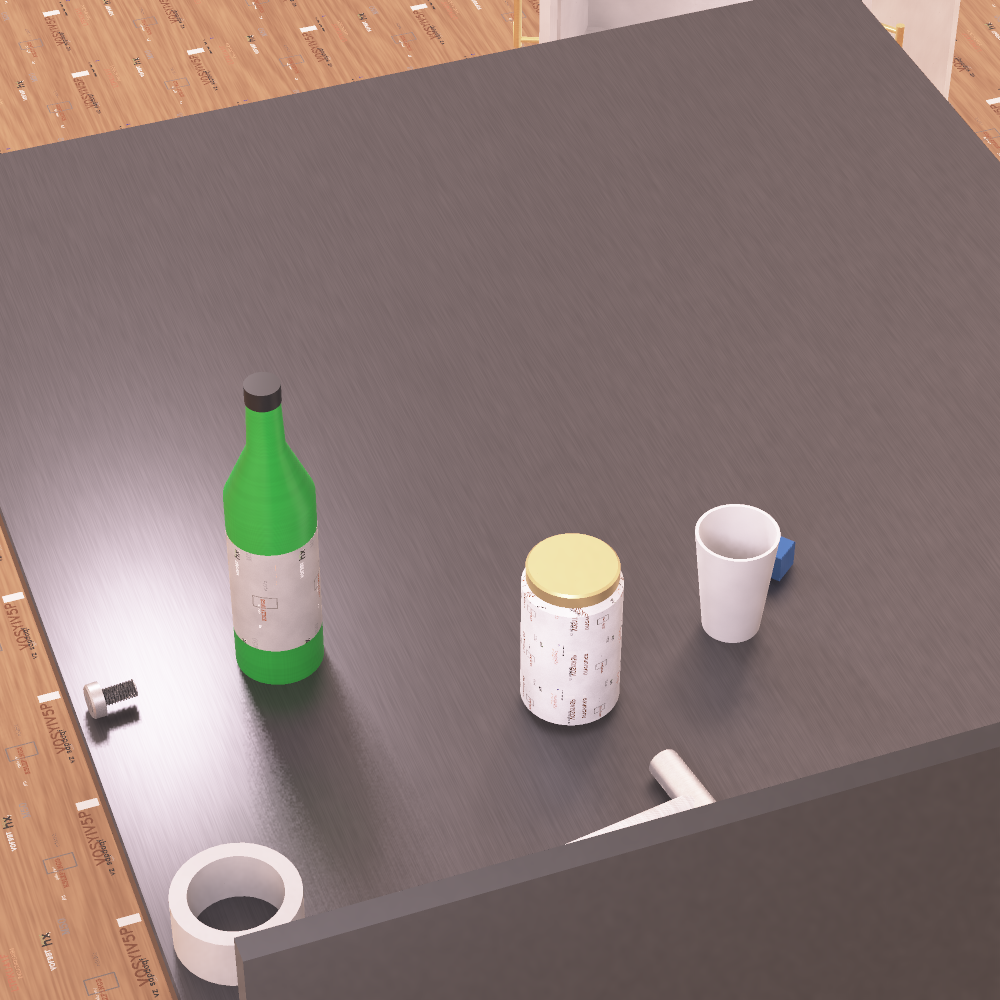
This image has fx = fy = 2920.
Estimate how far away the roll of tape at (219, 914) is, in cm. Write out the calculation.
Real size ≈ 11.1 cm
Endpoints: (178, 957), (279, 854)
Apparent size = √((279 − 178)² + (957 − 854)²) = 144 px
Distance from the camera = focal length × real size / apparent size = 2920 × 11.1 / 144 = 225.1 cm
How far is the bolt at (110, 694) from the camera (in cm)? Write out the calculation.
Real size ≈ 4.5 cm
Endpoints: (86, 703), (135, 686)
Apparent size = √((135 − 86)² + (703 − 686)²) = 52 px
Distance from the camera = focal length × real size / apparent size = 2920 × 4.5 / 52 = 252.7 cm
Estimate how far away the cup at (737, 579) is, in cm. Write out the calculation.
Real size ≈ 12.1 cm
Endpoints: (737, 504), (737, 642)
Apparent size = 642 − 504 = 138 px
Distance from the camera = focal length × real size / apparent size = 2920 × 12.1 / 138 = 256.0 cm
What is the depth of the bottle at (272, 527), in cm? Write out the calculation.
Real size ≈ 7.5 cm
Endpoints: (226, 531), (317, 525)
Apparent size = √((317 − 226)² + (531 − 525)²) = 91 px
Distance from the camera = focal length × real size / apparent size = 2920 × 7.5 / 91 = 240.7 cm
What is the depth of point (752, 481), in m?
2.682
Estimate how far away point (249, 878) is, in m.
2.295
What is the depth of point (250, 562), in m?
2.395
